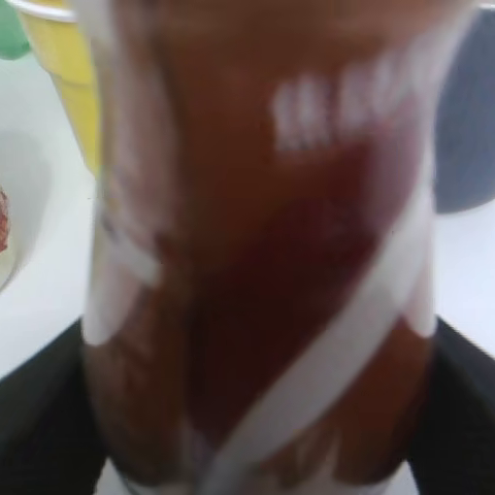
The yellow paper cup at (x=57, y=40) lies to the gripper's left.
Projected onto the approach axis, the distance from the fingertips to the yellow paper cup at (x=57, y=40) comes to 7cm.
According to the wrist camera, the yellow paper cup at (x=57, y=40) sits relative to the claw's center line at 6cm up.
